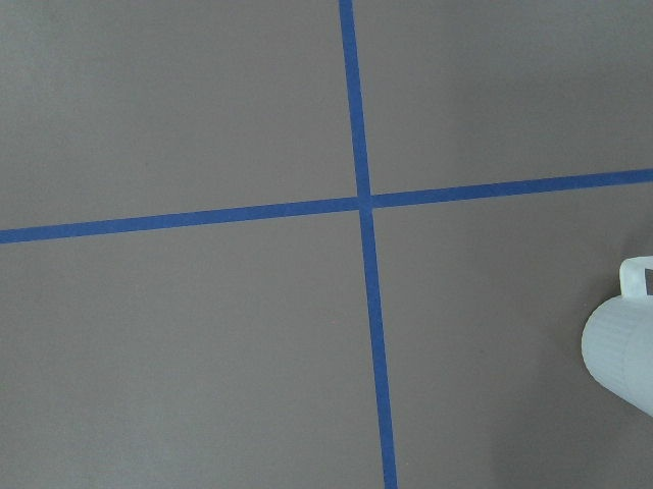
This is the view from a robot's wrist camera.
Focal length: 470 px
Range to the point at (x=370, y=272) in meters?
0.355
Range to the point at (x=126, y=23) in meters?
0.345
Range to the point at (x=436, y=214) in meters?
0.354
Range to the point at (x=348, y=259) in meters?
0.354
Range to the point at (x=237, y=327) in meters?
0.355
